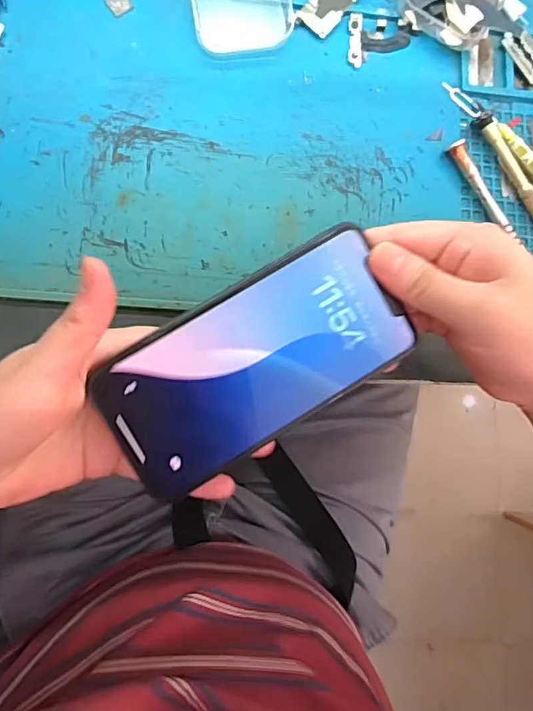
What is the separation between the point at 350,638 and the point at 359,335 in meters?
0.28

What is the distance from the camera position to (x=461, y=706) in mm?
1122

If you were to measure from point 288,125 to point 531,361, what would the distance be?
0.20m

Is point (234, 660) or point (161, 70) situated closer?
point (161, 70)

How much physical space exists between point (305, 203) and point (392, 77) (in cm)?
10.8

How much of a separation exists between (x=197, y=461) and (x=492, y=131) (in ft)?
0.92

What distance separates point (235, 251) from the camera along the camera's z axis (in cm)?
32.0

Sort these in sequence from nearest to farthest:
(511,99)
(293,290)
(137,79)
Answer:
(293,290)
(137,79)
(511,99)

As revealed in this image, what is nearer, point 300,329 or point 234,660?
point 300,329

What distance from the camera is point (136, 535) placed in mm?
496

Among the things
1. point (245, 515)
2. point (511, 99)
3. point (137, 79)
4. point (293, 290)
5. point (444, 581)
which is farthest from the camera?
point (444, 581)

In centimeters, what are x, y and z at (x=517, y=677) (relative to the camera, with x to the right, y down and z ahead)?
(48.4, 61.6, 113.4)

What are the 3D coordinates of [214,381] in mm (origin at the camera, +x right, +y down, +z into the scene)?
(-25, 12, 257)

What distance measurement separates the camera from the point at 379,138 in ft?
1.10

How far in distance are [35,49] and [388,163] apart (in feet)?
0.77

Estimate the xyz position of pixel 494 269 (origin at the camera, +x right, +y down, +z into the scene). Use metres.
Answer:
(0.105, -0.041, 0.246)

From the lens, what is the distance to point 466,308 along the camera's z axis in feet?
0.80

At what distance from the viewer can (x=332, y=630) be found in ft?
1.40

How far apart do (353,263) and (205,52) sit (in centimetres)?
17.8

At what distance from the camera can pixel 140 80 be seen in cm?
31.1

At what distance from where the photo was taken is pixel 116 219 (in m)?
0.31

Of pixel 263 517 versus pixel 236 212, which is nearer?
pixel 236 212

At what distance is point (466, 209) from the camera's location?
0.35 m
